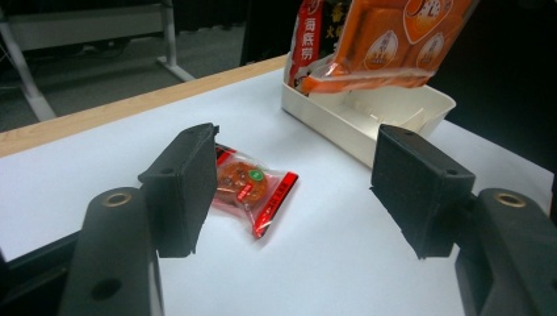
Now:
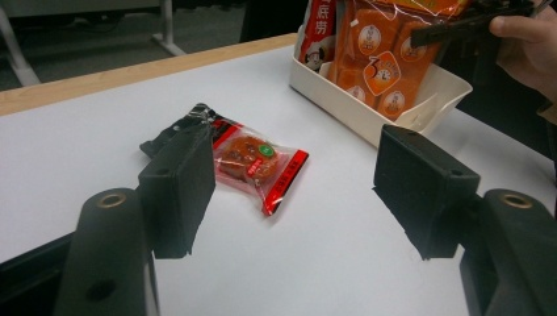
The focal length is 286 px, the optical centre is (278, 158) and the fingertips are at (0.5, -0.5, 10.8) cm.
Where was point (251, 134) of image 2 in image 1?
[243, 160]
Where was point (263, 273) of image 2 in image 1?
[253, 293]
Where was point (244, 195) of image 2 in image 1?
[235, 219]
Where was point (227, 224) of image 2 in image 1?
[220, 248]
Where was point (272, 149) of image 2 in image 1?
[262, 173]
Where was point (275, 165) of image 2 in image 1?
[265, 189]
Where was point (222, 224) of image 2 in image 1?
[215, 248]
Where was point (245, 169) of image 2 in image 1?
[235, 194]
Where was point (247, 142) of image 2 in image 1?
[238, 168]
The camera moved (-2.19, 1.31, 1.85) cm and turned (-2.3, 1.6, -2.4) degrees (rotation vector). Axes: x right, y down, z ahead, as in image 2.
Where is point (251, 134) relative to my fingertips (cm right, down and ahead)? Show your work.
Match in image 1: (243, 160)
Lens distortion: small
Without the rotation = (243, 160) rotated by (2.3, -1.6, 2.4) degrees = (235, 147)
Shift in x = 235 - 251 = -16 px
Pixels from centre = 235 - 278 = -43 px
Depth = (focal length · move right - pixels from centre · move ahead) / shift = (286 · (-2.19) - (-43) · 1.85) / (-16) = (-626.34 - (-79.55)) / (-16) = -546.79 / (-16) = 34.2 cm
Right of the camera = (x - centre x) · depth / focal length = (251 - 278) · 34.2 / 286 = -3.2 cm
Down from the camera = (y - centre y) · depth / focal length = (134 - 158) · 34.2 / 286 = -2.9 cm
Offset = (right, down, depth) - fingertips = (-3.2, -2.9, 34.2) - (0.5, -0.5, 10.8) = (-3.7, -2.4, 23.4) cm
Is that point where the fingertips would close? no
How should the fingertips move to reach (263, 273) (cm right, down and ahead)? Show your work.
Match in image 1: (253, 293)
Lens distortion: small
Without the rotation = (253, 293) rotated by (2.3, -1.6, 2.4) degrees = (240, 278)
Shift in x = 240 - 263 = -23 px
Pixels from centre = 240 - 278 = -38 px
Depth = (focal length · move right - pixels from centre · move ahead) / shift = (286 · (-2.19) - (-38) · 1.85) / (-23) = (-626.34 - (-70.3)) / (-23) = -556.04 / (-23) = 24.2 cm
Right of the camera = (x - centre x) · depth / focal length = (263 - 278) · 24.2 / 286 = -1.3 cm
Down from the camera = (y - centre y) · depth / focal length = (273 - 158) · 24.2 / 286 = 9.7 cm
Offset = (right, down, depth) - fingertips = (-1.3, 9.7, 24.2) - (0.5, -0.5, 10.8) = (-1.8, 10.2, 13.4) cm
Is that point where the fingertips would close? no
